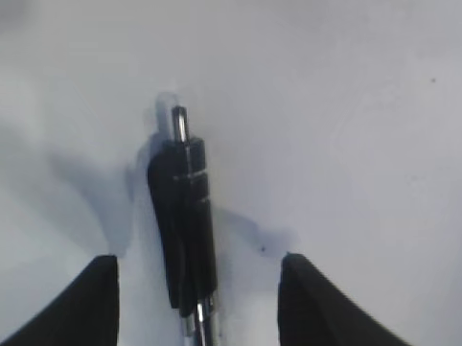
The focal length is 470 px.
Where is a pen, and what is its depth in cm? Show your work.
Position in the image: (177, 180)
Edge pixels: (165, 261), (215, 256)
Span in the image = √((215 − 165)² + (261 − 256)²) = 50 px
Physical span ≈ 1.4 cm
Distance = focal length × physical span / span in the image = 470 × 1.4 / 50 = 13.2 cm
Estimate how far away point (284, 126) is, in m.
0.128
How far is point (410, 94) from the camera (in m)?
0.127
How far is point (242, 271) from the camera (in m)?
0.138
